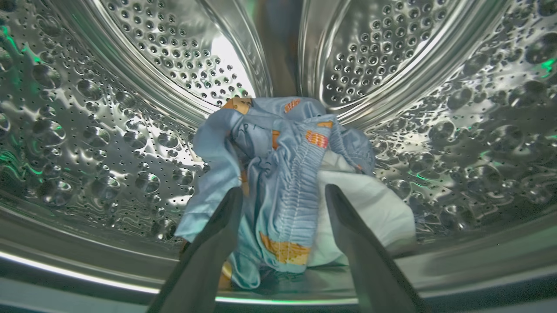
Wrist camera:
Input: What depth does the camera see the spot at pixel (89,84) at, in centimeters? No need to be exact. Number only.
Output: 26
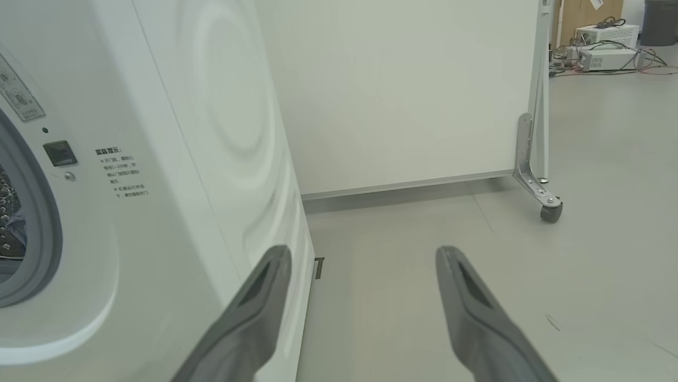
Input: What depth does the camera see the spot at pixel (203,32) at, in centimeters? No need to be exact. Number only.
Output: 44
